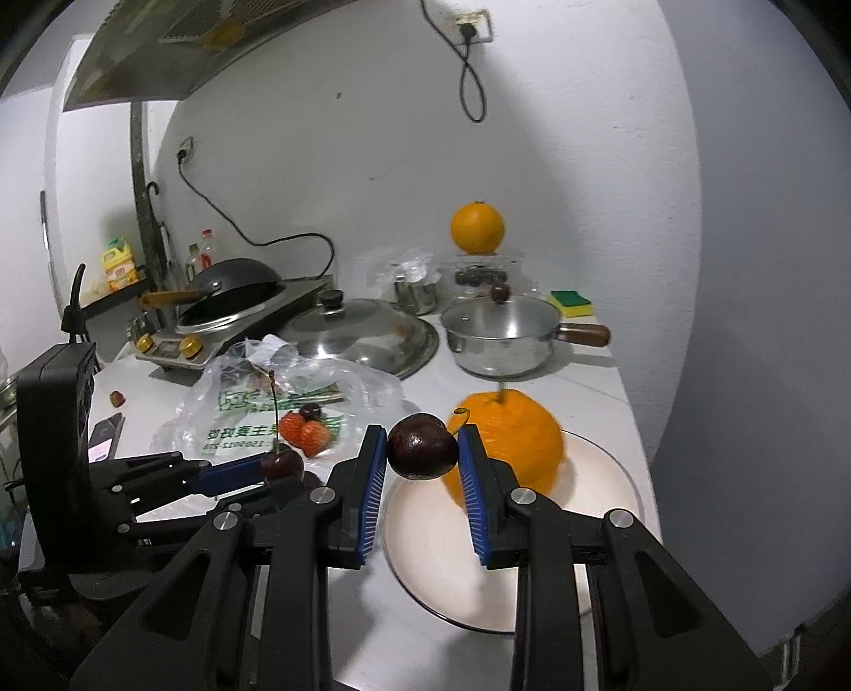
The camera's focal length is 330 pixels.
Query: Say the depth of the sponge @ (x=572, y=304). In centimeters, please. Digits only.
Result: 56
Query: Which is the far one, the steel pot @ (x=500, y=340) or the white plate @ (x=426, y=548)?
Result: steel pot
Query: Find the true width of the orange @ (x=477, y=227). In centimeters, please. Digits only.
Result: 9
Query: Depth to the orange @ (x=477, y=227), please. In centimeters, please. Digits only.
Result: 50
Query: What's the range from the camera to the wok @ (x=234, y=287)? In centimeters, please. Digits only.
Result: 63
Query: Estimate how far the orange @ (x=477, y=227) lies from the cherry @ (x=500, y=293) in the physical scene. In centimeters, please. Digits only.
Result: 15
